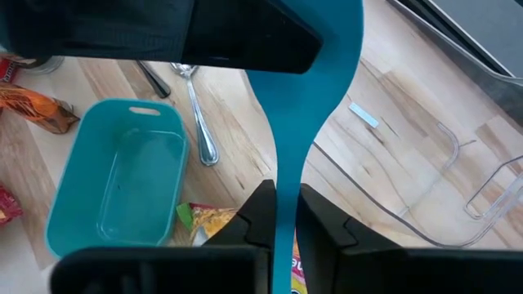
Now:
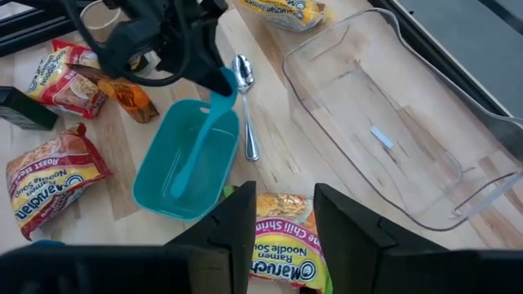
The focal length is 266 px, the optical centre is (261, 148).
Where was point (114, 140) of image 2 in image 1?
[25, 161]
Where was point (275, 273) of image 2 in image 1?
out of view
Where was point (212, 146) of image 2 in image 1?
[157, 153]
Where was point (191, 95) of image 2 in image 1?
[121, 88]
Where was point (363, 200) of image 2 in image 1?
[350, 196]
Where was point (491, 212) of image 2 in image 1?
[494, 190]
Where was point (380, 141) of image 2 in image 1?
[362, 120]
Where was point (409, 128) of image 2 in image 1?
[394, 100]
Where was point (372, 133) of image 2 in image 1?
[352, 111]
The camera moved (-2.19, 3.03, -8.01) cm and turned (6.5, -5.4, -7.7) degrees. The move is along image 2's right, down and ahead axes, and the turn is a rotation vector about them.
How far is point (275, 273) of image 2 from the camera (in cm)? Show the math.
In image 1: out of view, so can't triangulate
Estimated depth ~ 28.6 cm
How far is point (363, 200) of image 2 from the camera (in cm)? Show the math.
In image 1: (350, 196)
Lens distortion: small
With the camera's turn undone = (350, 196) rotated by (-6.5, 5.4, 7.7) degrees = (372, 244)
Shift in y = 244 - 200 = 44 px
Pixels from centre = 244 - 148 = 96 px
Depth = (focal length * move down - pixels from centre * move ahead) / shift = (266 * 3.03 - 96 * (-8.01)) / 44 = (805.98 - (-768.96)) / 44 = 1574.94 / 44 = 35.8 cm
